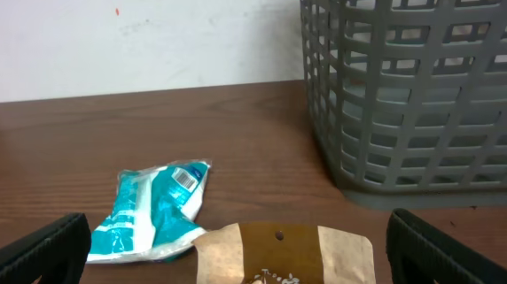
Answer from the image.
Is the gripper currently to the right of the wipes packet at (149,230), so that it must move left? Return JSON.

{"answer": true}

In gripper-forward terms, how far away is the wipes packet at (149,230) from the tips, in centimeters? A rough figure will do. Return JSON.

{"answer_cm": 12}

